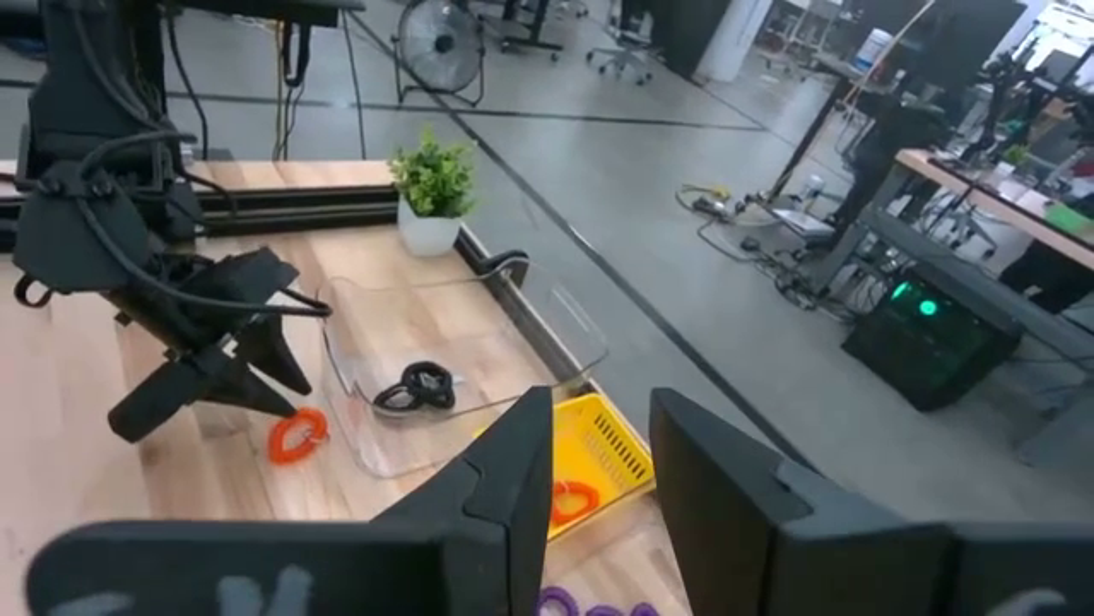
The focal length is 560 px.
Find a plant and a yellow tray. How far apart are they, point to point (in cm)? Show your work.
Plant: at (431, 170), depth ~ 67.0 cm
Yellow tray: at (602, 456), depth ~ 56.6 cm
Difference in the image plane ~ 37.4 cm
Depth difference = 67.0 - 56.6 = 10.4 cm
Straight-line distance = sqrt(difference in the image plane**2 + depth difference**2) = sqrt(37.4**2 + 10.4**2) = 38.8 cm
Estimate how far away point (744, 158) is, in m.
4.473
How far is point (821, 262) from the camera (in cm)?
333.0
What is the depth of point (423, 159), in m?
0.672
